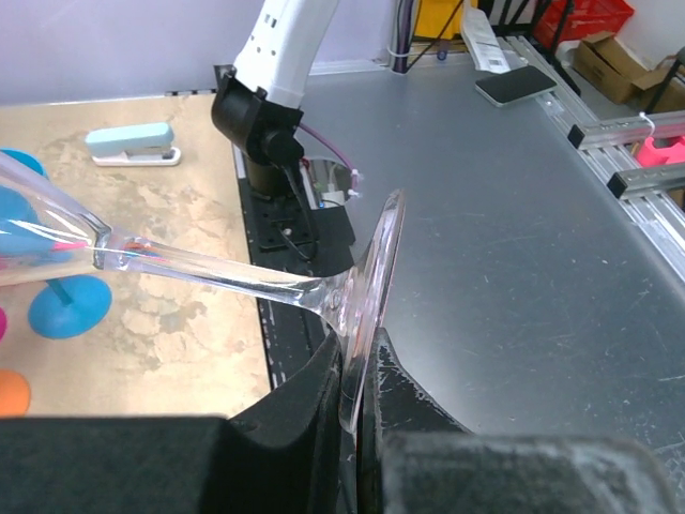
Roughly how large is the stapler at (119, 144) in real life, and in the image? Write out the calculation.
Physical span ≈ 10.0 cm
Endpoints: (87, 145), (171, 143)
Apparent span = √((171 − 87)² + (145 − 143)²) = 84 px
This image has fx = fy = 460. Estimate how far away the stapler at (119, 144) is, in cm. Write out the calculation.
Depth = focal length × physical span ÷ apparent span = 460 × 10.0 ÷ 84 = 54.8 cm
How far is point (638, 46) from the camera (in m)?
2.598
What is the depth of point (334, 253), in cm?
53.4
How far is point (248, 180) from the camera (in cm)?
59.7
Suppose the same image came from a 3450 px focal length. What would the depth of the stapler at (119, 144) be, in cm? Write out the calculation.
Depth = focal length × physical span ÷ apparent span = 3450 × 10.0 ÷ 84 = 410.7 cm
